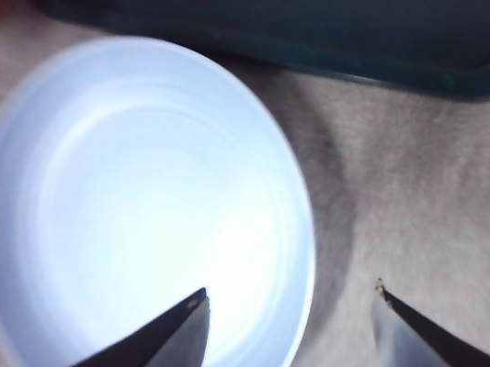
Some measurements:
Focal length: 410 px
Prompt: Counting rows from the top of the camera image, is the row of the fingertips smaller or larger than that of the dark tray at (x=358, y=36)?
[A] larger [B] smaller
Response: [A]

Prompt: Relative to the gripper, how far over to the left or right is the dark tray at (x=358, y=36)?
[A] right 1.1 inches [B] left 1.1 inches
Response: [A]

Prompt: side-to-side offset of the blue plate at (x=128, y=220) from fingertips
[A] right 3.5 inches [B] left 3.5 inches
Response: [B]

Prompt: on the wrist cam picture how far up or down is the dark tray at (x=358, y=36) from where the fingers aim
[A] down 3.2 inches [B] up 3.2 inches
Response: [B]

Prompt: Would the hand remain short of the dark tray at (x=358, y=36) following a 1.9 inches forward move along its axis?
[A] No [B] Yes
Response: [B]

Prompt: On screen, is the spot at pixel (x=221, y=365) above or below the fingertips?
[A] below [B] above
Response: [A]

